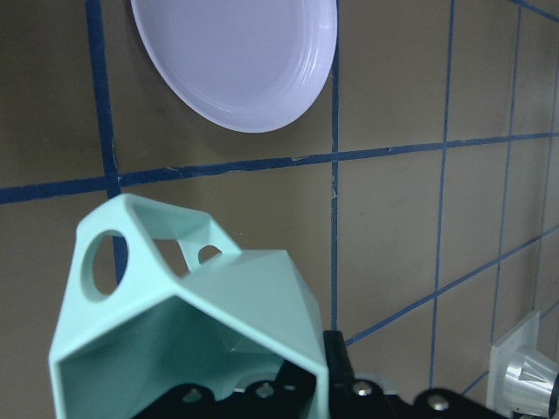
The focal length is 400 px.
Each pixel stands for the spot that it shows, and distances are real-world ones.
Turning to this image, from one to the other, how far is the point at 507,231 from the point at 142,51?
78.1 cm

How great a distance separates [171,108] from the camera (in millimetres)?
322

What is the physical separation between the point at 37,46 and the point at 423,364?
672 mm

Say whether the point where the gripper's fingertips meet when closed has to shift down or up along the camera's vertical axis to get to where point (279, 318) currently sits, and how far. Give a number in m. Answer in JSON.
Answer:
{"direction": "up", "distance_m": 0.020}

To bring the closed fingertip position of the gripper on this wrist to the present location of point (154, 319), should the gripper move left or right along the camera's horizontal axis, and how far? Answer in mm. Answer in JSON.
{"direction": "left", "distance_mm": 67}

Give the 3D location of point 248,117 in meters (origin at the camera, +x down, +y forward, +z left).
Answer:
(-0.081, 0.358, 0.031)

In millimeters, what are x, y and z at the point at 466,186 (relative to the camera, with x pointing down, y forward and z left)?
(-37, 671, -305)

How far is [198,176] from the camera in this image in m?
0.35

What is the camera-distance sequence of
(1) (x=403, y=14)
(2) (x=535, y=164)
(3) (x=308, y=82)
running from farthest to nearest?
(2) (x=535, y=164) > (1) (x=403, y=14) > (3) (x=308, y=82)

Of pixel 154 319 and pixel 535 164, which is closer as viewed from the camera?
pixel 154 319

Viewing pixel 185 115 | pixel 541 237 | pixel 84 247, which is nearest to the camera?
pixel 84 247

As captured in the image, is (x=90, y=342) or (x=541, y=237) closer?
(x=90, y=342)

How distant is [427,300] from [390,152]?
270 millimetres

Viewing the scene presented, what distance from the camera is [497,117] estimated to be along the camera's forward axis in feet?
2.32

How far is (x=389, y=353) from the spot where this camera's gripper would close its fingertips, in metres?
0.48

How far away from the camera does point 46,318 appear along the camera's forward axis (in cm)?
28.7

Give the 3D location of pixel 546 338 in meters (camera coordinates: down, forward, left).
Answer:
(0.360, 1.117, -0.731)

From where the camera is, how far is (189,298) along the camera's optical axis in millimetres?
124

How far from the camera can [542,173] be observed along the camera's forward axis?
900 mm

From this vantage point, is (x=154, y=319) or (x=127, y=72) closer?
(x=154, y=319)

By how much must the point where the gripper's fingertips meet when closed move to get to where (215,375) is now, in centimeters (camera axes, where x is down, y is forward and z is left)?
(2.5, 4.1, 4.6)

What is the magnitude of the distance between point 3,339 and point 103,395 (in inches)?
6.94

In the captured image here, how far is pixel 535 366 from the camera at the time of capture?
0.88 m

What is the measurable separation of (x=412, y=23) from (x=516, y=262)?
61.2 cm

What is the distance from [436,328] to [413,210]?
23.3 centimetres

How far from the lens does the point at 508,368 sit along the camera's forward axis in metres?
0.90

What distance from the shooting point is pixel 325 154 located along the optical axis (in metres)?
0.44
